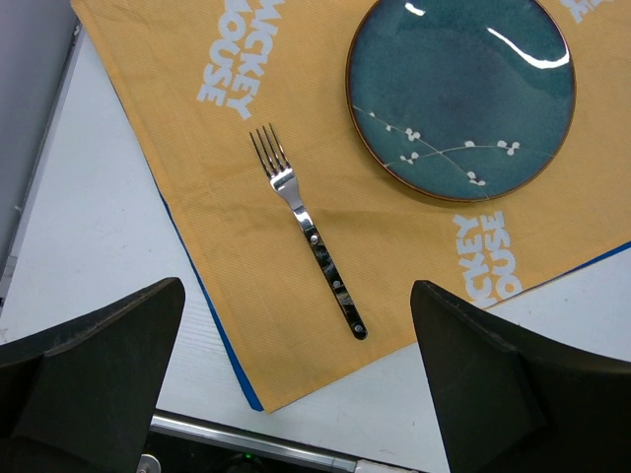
- camera proximity the fork near (308, 236) vs point (115, 417): point (115, 417)
- point (248, 439) depth from viewpoint (millimetres): 356
- range to point (291, 26) (millimetres): 362
- point (349, 201) z-depth (millimetres): 358
- straight-line distance the fork near (308, 236) to point (538, 229) (millimetres): 225
